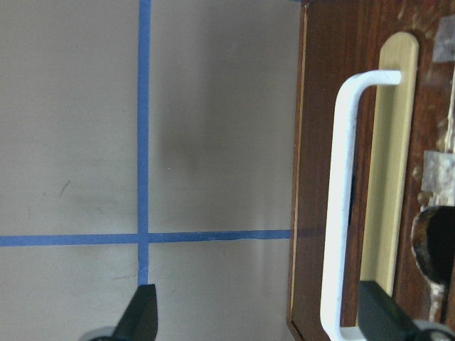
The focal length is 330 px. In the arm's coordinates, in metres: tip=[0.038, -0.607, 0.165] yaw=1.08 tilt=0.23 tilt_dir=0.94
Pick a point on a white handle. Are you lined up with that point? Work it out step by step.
White handle: at (346, 104)
Spot straight below the gripper: (202, 204)
Offset right in the image ≈ 0.059 m
Offset up in the image ≈ 0.089 m
Image right, in the arm's axes = (cos(yaw), sin(yaw)) = (cos(1.08), sin(1.08)) = (0.471, 0.882)
Image up, in the arm's axes = (-sin(yaw), cos(yaw)) = (-0.882, 0.471)
Move = offset right · image right + offset up · image up = 0.059 · (0.471, 0.882) + 0.089 · (-0.882, 0.471) = (-0.051, 0.094) m
New position = tip + move = (0.038, -0.607) + (-0.051, 0.094) = (-0.013, -0.513) m
Distance to move = √((-0.051)² + 0.094²) = 0.107 m
Lined up (within 0.02 m)? 0.107 ≥ 0.02, so no
